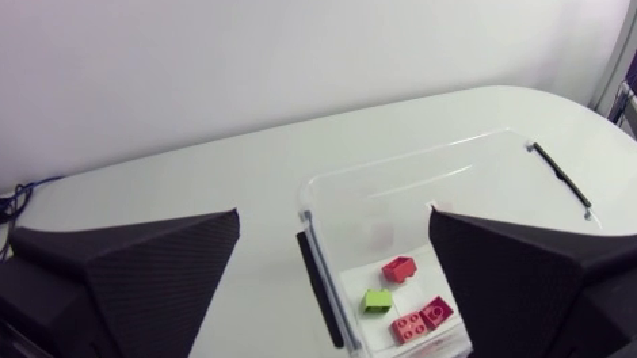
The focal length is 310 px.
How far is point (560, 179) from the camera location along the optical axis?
0.870 ft

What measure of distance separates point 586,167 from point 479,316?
2.353 ft

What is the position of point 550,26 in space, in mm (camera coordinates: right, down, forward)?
(707, -438, 647)

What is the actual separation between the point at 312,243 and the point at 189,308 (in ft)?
0.56

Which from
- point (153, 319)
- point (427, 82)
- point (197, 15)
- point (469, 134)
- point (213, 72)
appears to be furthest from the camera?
point (427, 82)

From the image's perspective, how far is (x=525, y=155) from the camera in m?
0.31

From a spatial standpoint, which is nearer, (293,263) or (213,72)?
(293,263)

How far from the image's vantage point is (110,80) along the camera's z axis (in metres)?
0.41

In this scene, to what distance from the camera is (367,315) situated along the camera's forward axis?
0.36 m

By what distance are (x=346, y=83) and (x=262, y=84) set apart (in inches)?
6.66

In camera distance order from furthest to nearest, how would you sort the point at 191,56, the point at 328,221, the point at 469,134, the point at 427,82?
the point at 427,82 → the point at 469,134 → the point at 191,56 → the point at 328,221

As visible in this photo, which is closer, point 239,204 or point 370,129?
point 239,204

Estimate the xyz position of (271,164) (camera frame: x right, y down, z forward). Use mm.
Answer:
(-80, -24, 525)

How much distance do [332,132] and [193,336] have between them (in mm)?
527

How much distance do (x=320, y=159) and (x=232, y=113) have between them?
0.19m

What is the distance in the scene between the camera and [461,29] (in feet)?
1.86

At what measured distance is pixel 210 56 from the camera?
0.45m

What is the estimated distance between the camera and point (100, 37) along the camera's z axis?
0.35 meters

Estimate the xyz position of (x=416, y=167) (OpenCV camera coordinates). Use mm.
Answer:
(100, -10, 302)

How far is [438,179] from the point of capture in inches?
12.82

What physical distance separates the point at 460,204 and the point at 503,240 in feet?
1.12

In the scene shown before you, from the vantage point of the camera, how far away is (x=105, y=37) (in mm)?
351

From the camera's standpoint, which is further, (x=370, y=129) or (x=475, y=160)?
(x=370, y=129)
